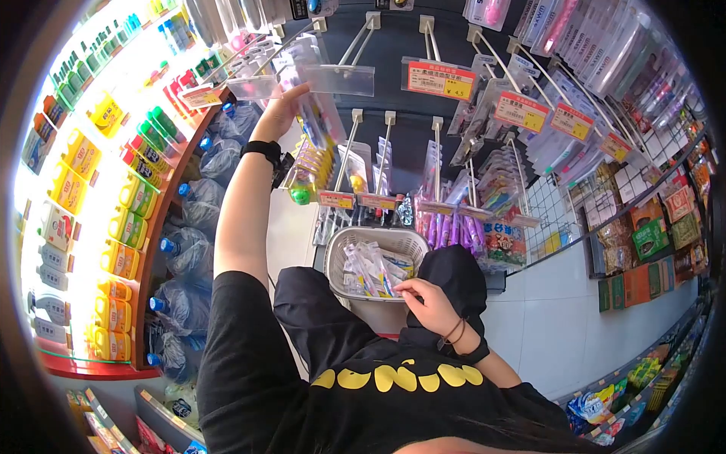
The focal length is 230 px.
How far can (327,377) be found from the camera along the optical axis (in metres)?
0.24

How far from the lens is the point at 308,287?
57.1cm

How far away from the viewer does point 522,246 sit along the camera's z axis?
762mm

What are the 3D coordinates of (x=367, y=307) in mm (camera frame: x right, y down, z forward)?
(18, 373, 1042)

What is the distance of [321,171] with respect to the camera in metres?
0.62

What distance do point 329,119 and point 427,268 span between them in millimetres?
468

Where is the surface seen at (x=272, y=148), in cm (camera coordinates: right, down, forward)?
(-14.8, -12.8, 34.6)

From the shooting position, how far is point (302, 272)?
60.4 centimetres

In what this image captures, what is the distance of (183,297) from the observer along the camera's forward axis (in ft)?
2.40

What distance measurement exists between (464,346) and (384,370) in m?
0.17

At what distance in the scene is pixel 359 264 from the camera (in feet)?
2.94

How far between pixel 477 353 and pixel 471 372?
3.93 inches

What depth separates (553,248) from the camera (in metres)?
0.63

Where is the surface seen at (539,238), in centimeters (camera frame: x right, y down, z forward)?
(69.6, 4.7, 73.0)

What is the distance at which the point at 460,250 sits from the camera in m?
0.59
